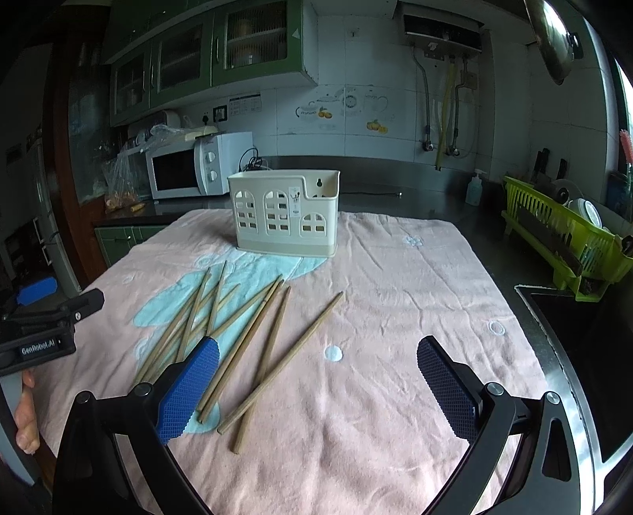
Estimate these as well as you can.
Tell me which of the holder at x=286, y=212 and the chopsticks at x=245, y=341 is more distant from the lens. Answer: The holder
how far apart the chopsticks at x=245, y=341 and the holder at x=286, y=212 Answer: Approx. 9.0 in
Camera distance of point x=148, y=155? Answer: Approx. 33.7 in
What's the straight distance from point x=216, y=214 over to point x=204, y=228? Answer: Approx. 4.5 in
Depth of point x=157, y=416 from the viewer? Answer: Approx. 2.0 in
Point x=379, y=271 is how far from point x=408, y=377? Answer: Approx. 7.9 in
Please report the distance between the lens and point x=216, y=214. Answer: Approx. 26.3 in
